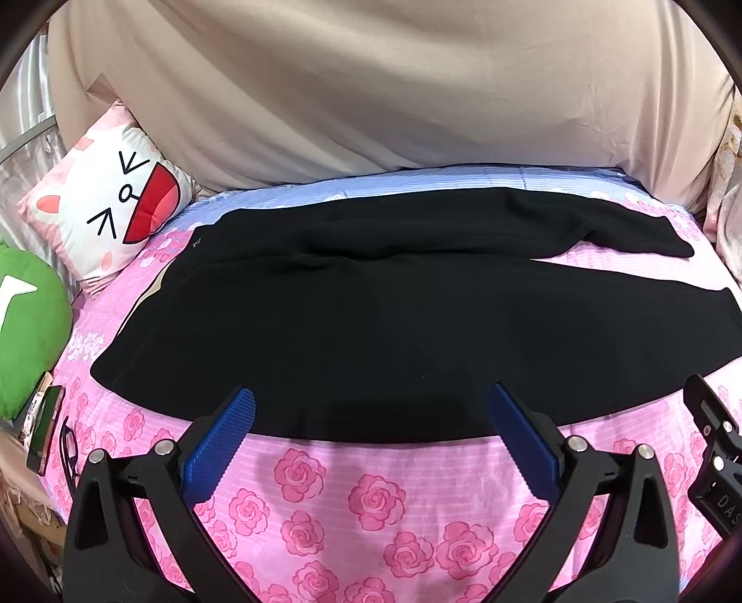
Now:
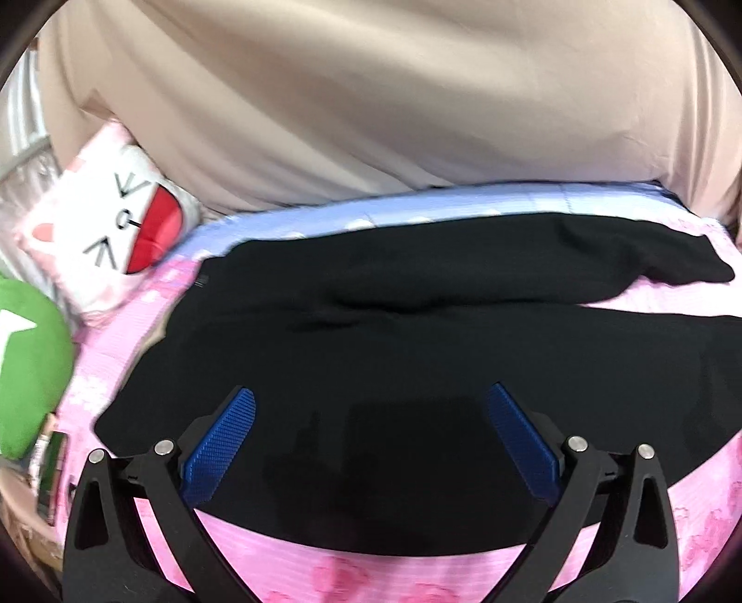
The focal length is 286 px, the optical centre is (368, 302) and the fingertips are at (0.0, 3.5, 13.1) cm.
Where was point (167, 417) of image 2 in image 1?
[159, 353]
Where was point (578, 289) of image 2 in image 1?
[518, 245]
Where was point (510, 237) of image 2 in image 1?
[458, 202]
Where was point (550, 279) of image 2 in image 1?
[492, 236]
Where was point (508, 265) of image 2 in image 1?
[455, 224]
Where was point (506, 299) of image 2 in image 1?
[451, 250]
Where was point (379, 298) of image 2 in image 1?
[345, 246]
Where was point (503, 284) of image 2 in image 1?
[450, 238]
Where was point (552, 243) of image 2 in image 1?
[497, 209]
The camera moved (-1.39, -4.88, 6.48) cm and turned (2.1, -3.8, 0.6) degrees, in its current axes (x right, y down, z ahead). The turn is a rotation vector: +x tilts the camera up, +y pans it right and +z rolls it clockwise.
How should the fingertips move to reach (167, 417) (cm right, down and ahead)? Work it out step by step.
In image 1: (159, 353)
Lens distortion: too large to triangulate
Depth by eye ≈ 21.1 cm
Right of the camera ≈ -19.7 cm
Down from the camera ≈ 11.3 cm
Offset = (right, down, depth) - fingertips = (-19.7, 11.3, 21.1) - (0.0, 3.5, 13.1) = (-19.7, 7.8, 8.0) cm
If I closed now, would that point be between the fingertips? no
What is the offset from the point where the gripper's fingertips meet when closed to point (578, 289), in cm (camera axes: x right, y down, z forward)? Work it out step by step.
In image 1: (518, 245)
Lens distortion: too large to triangulate
Depth by eye ≈ 24.1 cm
Right of the camera ≈ 22.2 cm
Down from the camera ≈ -1.3 cm
Offset = (right, down, depth) - fingertips = (22.2, -1.3, 24.1) - (0.0, 3.5, 13.1) = (22.2, -4.8, 11.0) cm
If I closed now, would that point be between the fingertips? no
